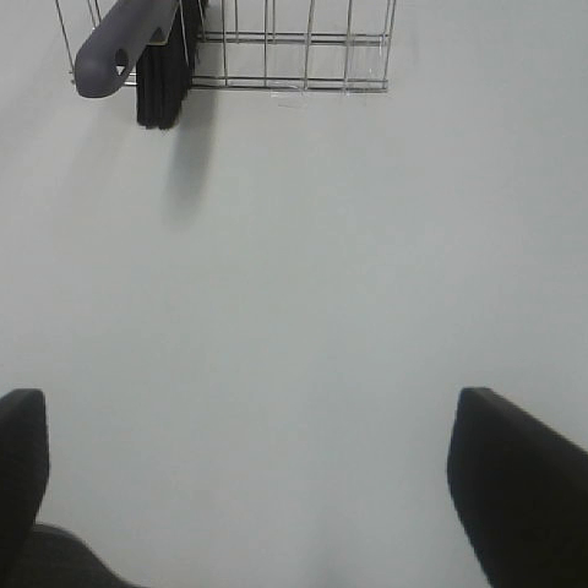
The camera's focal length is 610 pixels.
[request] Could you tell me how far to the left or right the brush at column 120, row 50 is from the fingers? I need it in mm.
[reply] Left 76 mm.
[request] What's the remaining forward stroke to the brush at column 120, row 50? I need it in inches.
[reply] 12.7 in.
